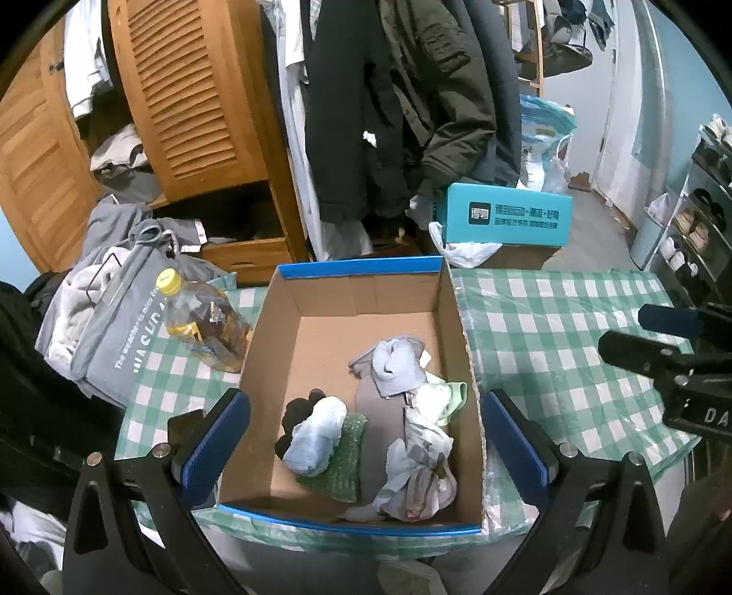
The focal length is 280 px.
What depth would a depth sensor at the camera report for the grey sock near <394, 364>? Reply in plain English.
The grey sock near <394, 364> has a depth from the camera of 25.6 cm.

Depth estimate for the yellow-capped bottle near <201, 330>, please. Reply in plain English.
The camera sees the yellow-capped bottle near <201, 330> at a depth of 29.5 cm.

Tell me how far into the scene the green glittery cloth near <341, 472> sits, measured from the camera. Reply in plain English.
The green glittery cloth near <341, 472> lies at roughly 26.4 cm from the camera.

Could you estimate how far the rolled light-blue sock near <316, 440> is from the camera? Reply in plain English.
In camera coordinates, the rolled light-blue sock near <316, 440> has a depth of 25.7 cm.

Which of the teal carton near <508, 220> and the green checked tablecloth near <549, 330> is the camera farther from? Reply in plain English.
Of the teal carton near <508, 220> and the green checked tablecloth near <549, 330>, the more distant from the viewpoint is the teal carton.

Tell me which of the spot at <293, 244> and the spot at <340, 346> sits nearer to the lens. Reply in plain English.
The spot at <293, 244> and the spot at <340, 346> differ in depth, and the closer of them is the spot at <340, 346>.

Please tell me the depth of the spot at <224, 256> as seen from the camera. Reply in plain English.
The photo places the spot at <224, 256> at a depth of 88.0 cm.

